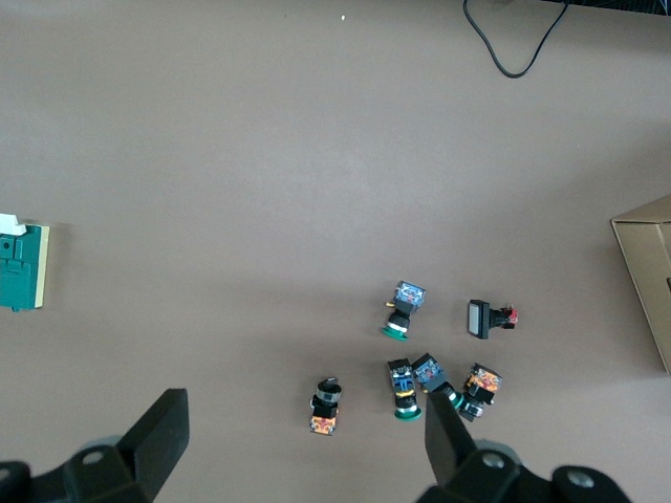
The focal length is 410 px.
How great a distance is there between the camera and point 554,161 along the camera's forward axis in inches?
22.20

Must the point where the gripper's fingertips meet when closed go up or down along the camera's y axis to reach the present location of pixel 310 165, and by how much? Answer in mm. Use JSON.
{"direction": "up", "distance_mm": 184}

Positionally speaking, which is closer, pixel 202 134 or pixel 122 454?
pixel 122 454

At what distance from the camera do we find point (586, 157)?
0.56 metres

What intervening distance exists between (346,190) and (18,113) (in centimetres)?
48.1

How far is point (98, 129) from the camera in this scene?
57.4 cm

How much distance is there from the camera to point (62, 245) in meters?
0.59

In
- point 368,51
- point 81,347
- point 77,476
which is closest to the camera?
point 77,476

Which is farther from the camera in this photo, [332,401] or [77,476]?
[332,401]

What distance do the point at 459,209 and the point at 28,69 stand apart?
64.0cm

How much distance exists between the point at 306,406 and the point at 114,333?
0.30m

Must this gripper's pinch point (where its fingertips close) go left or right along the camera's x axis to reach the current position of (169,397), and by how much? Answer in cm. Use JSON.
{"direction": "left", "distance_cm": 4.7}

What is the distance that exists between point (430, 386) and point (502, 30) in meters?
0.50

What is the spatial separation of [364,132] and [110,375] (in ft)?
1.69

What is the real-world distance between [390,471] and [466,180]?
43.9 cm

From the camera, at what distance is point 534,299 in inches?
22.73

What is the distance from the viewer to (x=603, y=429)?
0.59 metres

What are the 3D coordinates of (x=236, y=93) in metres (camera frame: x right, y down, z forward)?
(-0.143, -0.224, 0.567)

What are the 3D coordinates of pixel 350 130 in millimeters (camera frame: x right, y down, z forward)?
(18, -172, 567)

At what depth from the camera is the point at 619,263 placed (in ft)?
1.87

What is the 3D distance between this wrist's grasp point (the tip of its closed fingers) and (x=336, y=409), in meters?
0.44

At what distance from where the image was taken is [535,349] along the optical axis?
1.911 feet

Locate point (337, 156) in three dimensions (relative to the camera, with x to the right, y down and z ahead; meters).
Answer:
(-0.001, -0.136, 0.570)

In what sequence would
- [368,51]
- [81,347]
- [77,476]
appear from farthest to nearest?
[81,347] → [368,51] → [77,476]

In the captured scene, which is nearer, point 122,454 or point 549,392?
point 122,454

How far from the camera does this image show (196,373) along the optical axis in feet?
1.95

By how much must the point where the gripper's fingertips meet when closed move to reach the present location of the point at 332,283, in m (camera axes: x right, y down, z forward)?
(0.003, -0.017, 0.418)
